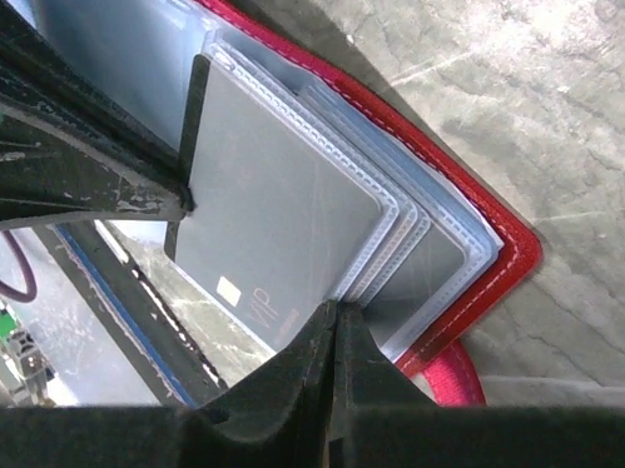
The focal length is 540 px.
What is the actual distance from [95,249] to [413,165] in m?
0.27

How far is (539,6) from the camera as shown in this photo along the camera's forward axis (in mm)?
87

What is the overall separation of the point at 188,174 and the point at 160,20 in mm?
40

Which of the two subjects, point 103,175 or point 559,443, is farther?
point 103,175

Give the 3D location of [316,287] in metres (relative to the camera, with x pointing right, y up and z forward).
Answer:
(0.001, -0.015, 0.149)

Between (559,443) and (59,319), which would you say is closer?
(559,443)

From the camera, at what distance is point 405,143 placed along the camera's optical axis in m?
0.12

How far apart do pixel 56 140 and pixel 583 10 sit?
0.399ft

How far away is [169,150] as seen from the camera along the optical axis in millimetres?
155

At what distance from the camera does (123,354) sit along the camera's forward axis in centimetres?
39.8

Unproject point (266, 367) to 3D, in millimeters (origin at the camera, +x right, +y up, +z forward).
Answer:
(-8, -24, 97)

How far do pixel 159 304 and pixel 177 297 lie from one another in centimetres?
2.8

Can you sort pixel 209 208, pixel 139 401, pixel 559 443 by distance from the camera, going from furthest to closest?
pixel 139 401, pixel 209 208, pixel 559 443

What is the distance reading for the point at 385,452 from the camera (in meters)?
0.03

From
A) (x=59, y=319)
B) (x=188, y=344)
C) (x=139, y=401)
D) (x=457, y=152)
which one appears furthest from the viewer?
(x=59, y=319)

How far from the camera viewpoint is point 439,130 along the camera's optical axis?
11.3 cm

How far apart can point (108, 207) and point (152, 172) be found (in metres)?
0.02

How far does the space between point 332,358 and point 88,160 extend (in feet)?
0.28

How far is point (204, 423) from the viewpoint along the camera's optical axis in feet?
0.12

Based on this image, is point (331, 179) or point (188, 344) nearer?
point (331, 179)

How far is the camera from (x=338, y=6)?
118mm

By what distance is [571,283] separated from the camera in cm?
10.6

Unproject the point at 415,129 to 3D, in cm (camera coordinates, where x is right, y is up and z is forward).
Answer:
(2.2, 2.3, 11.6)
